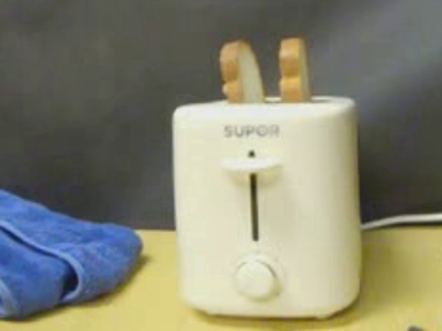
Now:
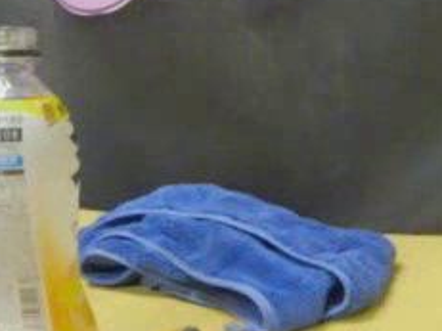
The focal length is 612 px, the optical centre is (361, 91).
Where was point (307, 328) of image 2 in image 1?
[45, 311]
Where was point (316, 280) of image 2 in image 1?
[52, 267]
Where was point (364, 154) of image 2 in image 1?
[125, 153]
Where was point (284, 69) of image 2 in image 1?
[48, 73]
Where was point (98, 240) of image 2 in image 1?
out of view
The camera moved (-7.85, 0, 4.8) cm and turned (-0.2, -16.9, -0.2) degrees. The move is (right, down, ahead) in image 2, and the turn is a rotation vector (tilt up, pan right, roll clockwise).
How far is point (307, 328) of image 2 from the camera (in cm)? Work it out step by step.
Same point in image 1: (45, 311)
Lens distortion: too large to triangulate
Depth ~ 41.4 cm
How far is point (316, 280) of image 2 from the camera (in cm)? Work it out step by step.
Same point in image 1: (52, 267)
Lens distortion: too large to triangulate
Depth ~ 43.3 cm
